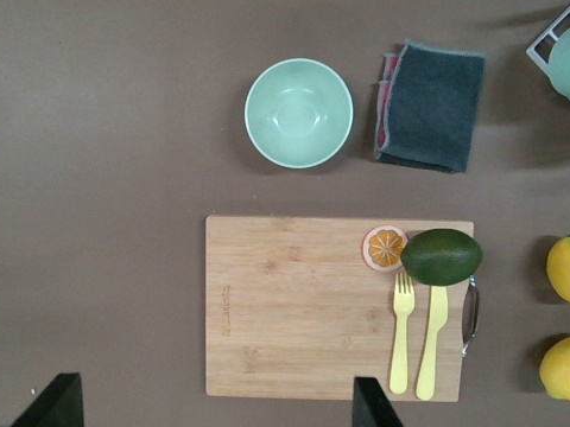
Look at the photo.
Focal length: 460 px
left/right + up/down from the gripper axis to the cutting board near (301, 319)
0.077 meters to the right; 0.115 meters down.
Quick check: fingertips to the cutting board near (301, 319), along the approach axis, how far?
0.410 meters.
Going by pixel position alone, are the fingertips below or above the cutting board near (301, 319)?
Below.
